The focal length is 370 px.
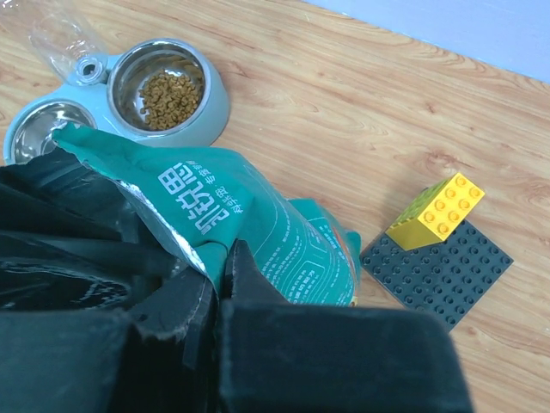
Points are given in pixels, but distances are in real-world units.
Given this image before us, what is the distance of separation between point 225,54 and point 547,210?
18.09 inches

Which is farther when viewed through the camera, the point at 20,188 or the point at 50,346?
the point at 20,188

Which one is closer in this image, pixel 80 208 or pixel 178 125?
pixel 80 208

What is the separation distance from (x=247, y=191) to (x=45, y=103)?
1.415 feet

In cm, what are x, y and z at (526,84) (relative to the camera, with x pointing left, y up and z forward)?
(-32.6, 15.9, 51.4)

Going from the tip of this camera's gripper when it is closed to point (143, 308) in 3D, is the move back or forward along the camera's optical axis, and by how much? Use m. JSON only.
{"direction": "back", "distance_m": 0.070}

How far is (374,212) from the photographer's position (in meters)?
0.479

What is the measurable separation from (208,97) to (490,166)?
1.196ft

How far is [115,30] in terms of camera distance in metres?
0.523

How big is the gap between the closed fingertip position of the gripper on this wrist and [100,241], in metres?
0.055

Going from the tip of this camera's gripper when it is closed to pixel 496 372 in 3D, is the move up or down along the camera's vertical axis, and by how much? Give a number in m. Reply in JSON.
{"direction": "down", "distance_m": 0.171}

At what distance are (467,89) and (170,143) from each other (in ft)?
1.296

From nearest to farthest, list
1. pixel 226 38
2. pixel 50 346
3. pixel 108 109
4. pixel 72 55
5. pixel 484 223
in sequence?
pixel 50 346, pixel 72 55, pixel 108 109, pixel 484 223, pixel 226 38

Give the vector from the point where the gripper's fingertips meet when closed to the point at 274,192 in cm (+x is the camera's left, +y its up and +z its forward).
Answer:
(-2.1, 2.4, 2.6)

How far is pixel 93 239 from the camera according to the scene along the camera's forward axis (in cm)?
15.3

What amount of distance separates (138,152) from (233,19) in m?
0.457

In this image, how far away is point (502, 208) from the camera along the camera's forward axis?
483 mm

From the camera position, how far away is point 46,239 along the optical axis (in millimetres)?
140

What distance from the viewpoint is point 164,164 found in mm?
147

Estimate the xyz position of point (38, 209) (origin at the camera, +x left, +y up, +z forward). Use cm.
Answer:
(9.3, -0.1, 13.6)

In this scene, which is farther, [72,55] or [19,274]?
[72,55]

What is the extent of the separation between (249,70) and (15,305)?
45.5 cm

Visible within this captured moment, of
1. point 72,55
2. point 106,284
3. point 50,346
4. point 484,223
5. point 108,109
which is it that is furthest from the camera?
point 484,223

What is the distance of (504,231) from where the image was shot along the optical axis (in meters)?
0.477

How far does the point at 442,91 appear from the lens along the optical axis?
511 millimetres

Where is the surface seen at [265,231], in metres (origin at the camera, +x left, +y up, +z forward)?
(0.004, -0.010, 0.156)

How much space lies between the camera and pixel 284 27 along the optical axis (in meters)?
0.526
